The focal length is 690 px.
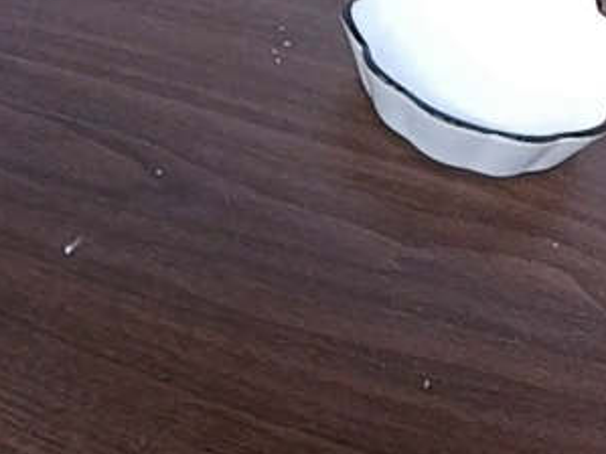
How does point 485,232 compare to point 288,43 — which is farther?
point 288,43

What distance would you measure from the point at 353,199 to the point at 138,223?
0.094 m

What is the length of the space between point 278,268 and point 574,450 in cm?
14.2

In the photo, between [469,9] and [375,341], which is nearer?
[375,341]

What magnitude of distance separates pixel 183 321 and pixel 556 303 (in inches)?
6.21

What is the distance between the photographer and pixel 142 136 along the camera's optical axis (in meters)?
0.317

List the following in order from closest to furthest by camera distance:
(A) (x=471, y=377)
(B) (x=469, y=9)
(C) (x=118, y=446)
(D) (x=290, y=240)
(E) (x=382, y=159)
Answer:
(C) (x=118, y=446) < (A) (x=471, y=377) < (D) (x=290, y=240) < (E) (x=382, y=159) < (B) (x=469, y=9)

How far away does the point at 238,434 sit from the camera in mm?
248

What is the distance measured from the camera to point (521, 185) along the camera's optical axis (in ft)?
1.027

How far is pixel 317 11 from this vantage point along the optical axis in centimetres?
36.7

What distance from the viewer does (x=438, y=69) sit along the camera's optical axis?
33.5cm

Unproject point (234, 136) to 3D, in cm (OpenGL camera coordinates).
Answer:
(-3.2, 4.2, -31.9)

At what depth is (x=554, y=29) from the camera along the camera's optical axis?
330 millimetres

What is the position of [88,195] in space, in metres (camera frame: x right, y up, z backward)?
(-0.096, 0.015, -0.300)

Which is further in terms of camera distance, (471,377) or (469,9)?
(469,9)

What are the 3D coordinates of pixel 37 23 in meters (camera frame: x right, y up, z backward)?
(-0.146, 0.118, -0.359)

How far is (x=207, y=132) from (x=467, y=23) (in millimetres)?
146

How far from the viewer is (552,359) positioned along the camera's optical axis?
10.60 inches

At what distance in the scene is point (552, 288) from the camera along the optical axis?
28.6cm

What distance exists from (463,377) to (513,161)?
0.096 metres

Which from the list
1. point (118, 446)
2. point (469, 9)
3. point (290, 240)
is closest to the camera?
point (118, 446)

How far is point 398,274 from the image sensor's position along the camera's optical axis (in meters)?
0.286

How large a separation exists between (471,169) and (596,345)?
0.095 metres
